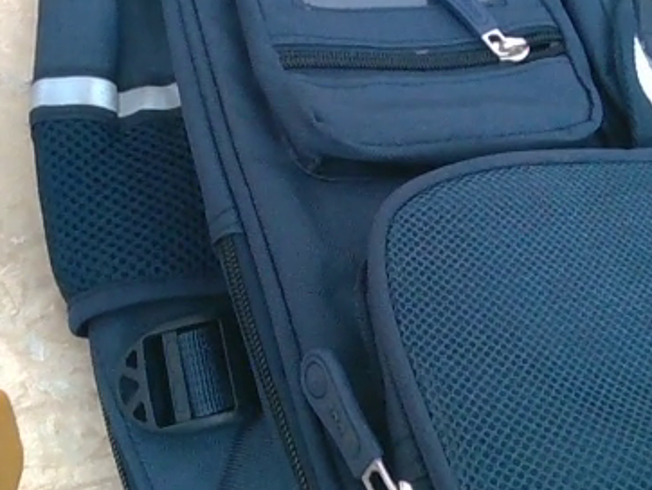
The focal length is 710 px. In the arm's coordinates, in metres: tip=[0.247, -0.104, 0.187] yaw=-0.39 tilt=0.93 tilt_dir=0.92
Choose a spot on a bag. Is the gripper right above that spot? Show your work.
Bag: at (456, 130)
Spot straight below the gripper: (190, 443)
Error right in the image ≈ 0.065 m
Error up in the image ≈ 0.091 m
Image right, in the arm's axes = (cos(yaw), sin(yaw)) = (cos(-0.39), sin(-0.39)) = (0.925, -0.380)
Image up, in the arm's axes = (-sin(yaw), cos(yaw)) = (0.380, 0.925)
Move = error right · image right + error up · image up = 0.065 · (0.925, -0.380) + 0.091 · (0.380, 0.925) = (0.095, 0.059) m
New position = tip + move = (0.247, -0.104) + (0.095, 0.059) = (0.342, -0.045) m
Distance to move = √(0.095² + 0.059²) = 0.112 m
Lined up (within 0.02 m)? 0.112 ≥ 0.02, so no
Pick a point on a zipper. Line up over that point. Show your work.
Zipper: at (227, 256)
Spot straight below the gripper: (190, 443)
Error right in the image ≈ 0.000 m
Error up in the image ≈ 0.048 m
Image right, in the arm's axes = (cos(yaw), sin(yaw)) = (cos(-0.39), sin(-0.39)) = (0.925, -0.380)
Image up, in the arm's axes = (-sin(yaw), cos(yaw)) = (0.380, 0.925)
Move = error right · image right + error up · image up = 0.000 · (0.925, -0.380) + 0.048 · (0.380, 0.925) = (0.018, 0.044) m
New position = tip + move = (0.247, -0.104) + (0.018, 0.044) = (0.265, -0.060) m
Distance to move = √(0.018² + 0.044²) = 0.048 m
Lined up to begin with (within 0.02 m)? 0.048 ≥ 0.02, so no
